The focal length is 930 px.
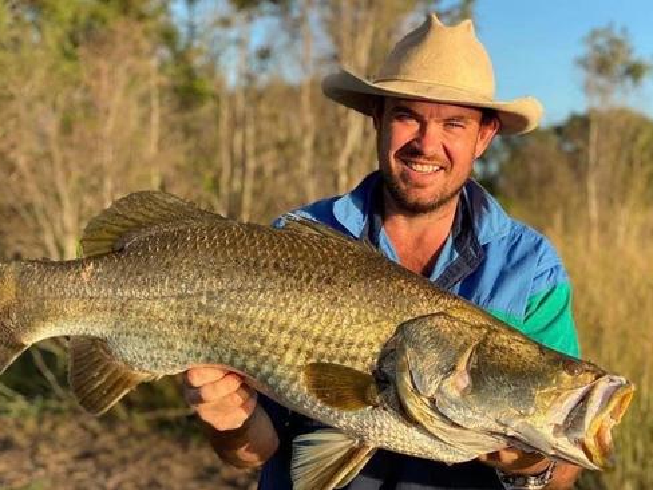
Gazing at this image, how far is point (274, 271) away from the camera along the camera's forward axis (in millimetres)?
2377

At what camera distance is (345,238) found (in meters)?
2.45

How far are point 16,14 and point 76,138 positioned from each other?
150cm

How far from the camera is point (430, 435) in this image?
2214mm

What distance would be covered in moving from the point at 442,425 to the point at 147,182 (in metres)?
7.94

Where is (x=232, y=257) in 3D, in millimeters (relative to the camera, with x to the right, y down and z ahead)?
(-246, 33, 2422)

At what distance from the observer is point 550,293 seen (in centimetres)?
285

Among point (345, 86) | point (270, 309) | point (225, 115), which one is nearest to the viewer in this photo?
point (270, 309)

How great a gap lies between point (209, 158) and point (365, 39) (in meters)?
4.86

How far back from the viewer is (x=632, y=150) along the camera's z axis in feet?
71.6

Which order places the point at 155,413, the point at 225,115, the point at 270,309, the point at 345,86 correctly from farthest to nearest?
1. the point at 225,115
2. the point at 155,413
3. the point at 345,86
4. the point at 270,309

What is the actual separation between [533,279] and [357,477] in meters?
0.81

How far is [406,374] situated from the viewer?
2.21 meters

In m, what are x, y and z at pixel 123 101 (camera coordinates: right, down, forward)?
(-2.15, -1.52, 9.85)

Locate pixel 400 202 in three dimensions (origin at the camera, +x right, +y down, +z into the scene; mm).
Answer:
(242, -137, 3025)

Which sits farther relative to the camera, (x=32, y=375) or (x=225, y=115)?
(x=225, y=115)

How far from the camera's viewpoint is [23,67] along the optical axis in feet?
32.4

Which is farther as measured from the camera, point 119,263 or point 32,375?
point 32,375

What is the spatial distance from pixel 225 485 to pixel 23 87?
190 inches

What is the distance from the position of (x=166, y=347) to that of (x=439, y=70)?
51.2 inches

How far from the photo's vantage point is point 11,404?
340 inches

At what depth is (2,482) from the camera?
7129 millimetres

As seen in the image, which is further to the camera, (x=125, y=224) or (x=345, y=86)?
(x=345, y=86)
